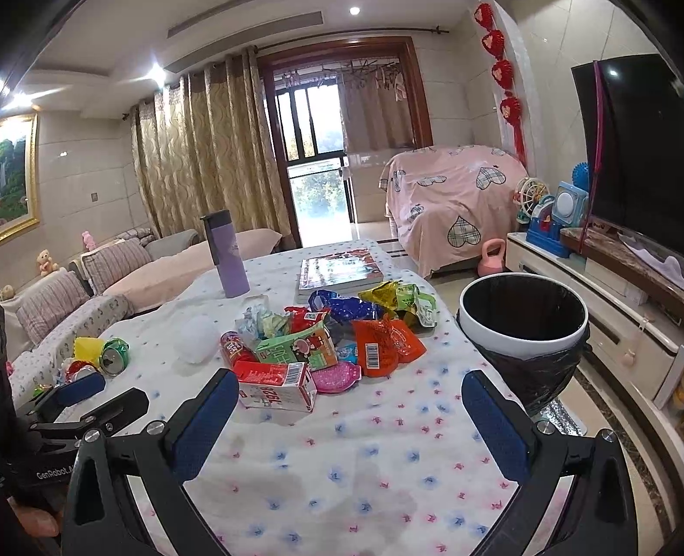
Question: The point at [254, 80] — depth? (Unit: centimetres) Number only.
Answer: 184.8

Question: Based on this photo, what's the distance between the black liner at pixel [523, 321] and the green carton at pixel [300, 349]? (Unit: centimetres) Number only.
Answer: 38.3

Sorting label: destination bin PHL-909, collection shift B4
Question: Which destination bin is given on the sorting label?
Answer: PHL-909

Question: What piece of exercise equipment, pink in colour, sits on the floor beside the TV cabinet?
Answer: Kettlebell

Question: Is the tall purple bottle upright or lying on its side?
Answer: Upright

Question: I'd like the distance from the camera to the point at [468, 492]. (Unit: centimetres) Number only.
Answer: 13.6

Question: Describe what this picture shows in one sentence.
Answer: A robot's grippers reach over a table with a floral cloth holding snack wrappers, cartons, cans and a purple bottle, with a lined bin alongside in a living room.

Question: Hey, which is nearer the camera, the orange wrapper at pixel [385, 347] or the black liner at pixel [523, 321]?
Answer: orange wrapper

